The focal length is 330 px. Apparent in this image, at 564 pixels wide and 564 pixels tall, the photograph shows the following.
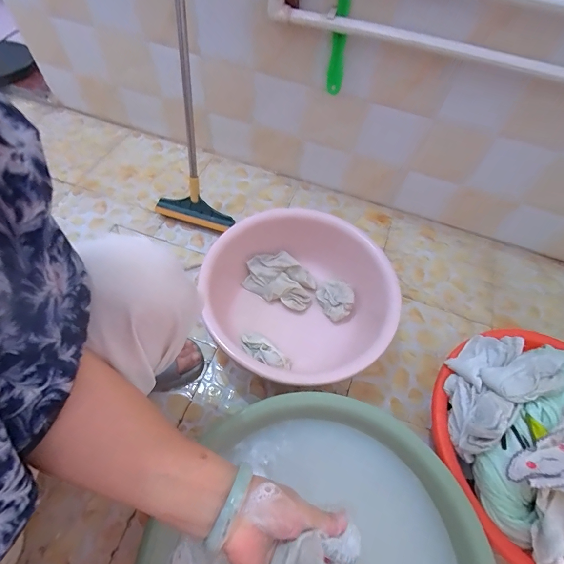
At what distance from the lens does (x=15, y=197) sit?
0.161 m

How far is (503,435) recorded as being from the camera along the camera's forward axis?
0.486 meters

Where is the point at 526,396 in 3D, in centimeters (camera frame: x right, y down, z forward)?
(37.6, 17.7, 51.1)

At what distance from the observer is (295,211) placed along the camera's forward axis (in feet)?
2.561

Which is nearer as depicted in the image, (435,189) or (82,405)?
(82,405)

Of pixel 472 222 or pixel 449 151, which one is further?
pixel 472 222

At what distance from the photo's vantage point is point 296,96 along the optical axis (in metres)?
0.809

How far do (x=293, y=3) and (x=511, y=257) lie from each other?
0.832m

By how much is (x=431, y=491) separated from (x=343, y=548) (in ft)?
0.763

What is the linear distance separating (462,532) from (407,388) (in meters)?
0.290

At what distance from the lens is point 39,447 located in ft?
0.891

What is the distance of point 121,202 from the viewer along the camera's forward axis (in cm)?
90.5

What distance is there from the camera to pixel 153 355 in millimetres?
332

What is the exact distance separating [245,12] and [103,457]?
0.824 metres

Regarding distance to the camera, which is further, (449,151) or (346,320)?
(449,151)

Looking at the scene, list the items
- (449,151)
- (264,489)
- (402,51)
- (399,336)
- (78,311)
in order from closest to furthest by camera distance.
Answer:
1. (78,311)
2. (264,489)
3. (402,51)
4. (399,336)
5. (449,151)

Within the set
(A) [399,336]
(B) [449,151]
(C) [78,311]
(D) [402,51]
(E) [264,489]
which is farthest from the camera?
(B) [449,151]

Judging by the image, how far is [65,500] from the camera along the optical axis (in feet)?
1.885

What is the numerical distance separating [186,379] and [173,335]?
370 mm

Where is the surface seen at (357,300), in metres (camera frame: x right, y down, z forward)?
(0.175, 0.042, 0.765)

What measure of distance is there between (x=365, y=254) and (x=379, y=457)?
38.9 centimetres

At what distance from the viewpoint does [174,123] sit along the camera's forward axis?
101.8cm

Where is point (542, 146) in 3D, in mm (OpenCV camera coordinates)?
(606, -315, 773)
